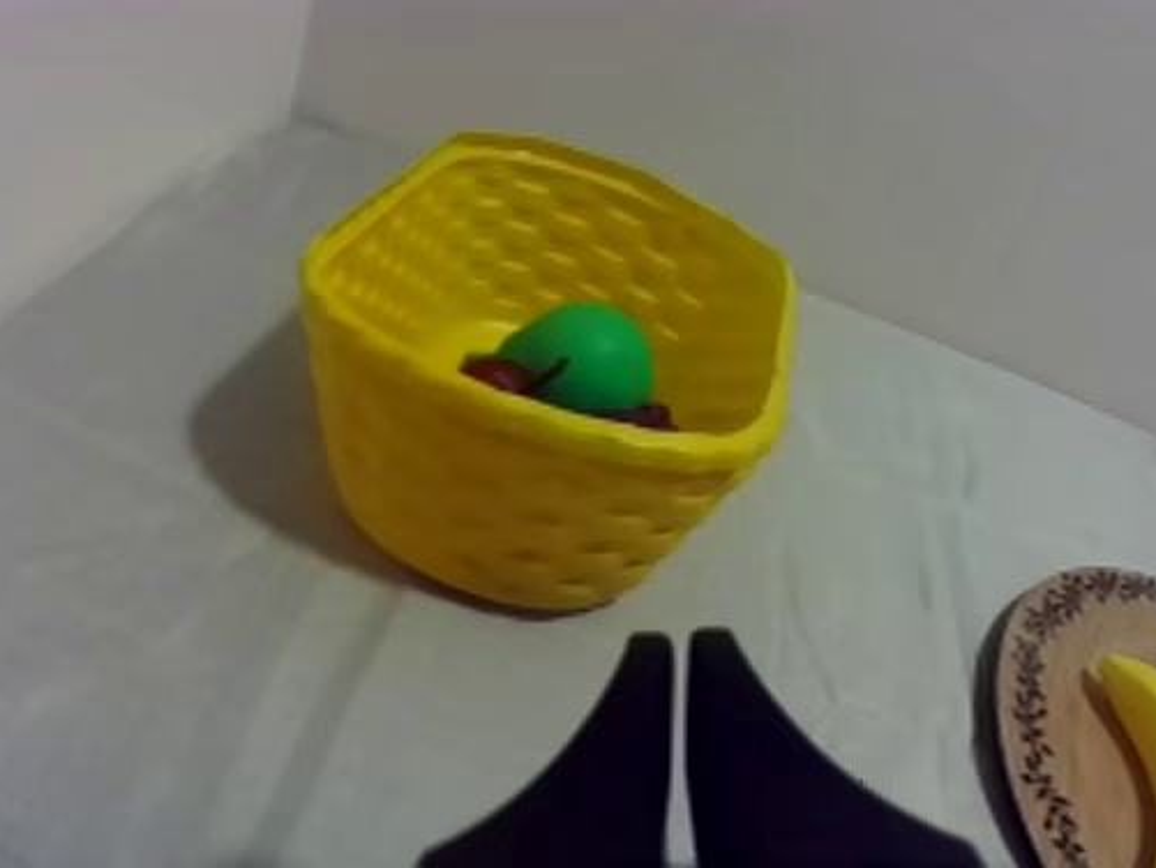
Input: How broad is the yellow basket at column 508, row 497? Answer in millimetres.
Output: The yellow basket at column 508, row 497: about 191 mm.
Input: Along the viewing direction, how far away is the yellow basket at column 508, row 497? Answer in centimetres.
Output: Looks like 31.9 cm.
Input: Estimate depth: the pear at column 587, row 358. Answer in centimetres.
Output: Around 42.2 cm.
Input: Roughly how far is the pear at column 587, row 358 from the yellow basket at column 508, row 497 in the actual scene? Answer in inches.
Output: Around 4.8 in.
